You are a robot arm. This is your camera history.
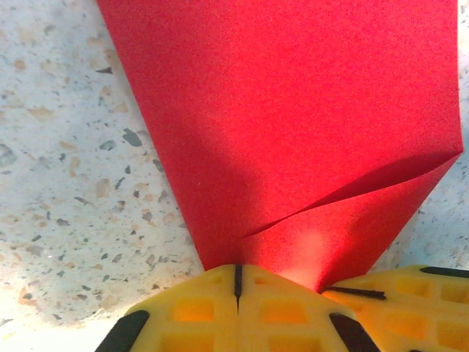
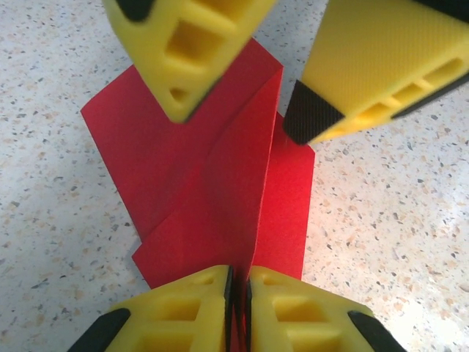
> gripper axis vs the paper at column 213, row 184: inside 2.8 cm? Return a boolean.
True
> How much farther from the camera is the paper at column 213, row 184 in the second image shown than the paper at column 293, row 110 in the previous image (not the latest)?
5 cm
